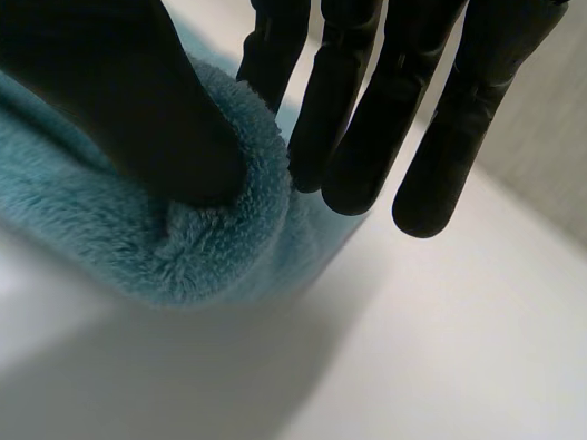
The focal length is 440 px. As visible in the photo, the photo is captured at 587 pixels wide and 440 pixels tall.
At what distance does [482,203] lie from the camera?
0.50 m

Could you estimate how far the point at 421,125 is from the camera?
60.0 cm

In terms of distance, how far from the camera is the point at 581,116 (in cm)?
52.0

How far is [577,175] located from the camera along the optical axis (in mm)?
537

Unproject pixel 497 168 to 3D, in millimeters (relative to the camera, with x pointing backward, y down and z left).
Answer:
(-579, -67, -267)

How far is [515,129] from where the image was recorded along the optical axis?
557mm

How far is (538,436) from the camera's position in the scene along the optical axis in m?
0.27

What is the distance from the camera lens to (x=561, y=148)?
538 mm

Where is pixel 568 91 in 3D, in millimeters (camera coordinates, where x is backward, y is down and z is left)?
(-519, -151, -324)

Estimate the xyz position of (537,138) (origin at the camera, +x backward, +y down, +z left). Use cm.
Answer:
(-54.8, -10.1, -30.3)

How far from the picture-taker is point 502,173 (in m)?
0.58

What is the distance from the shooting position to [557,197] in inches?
21.79
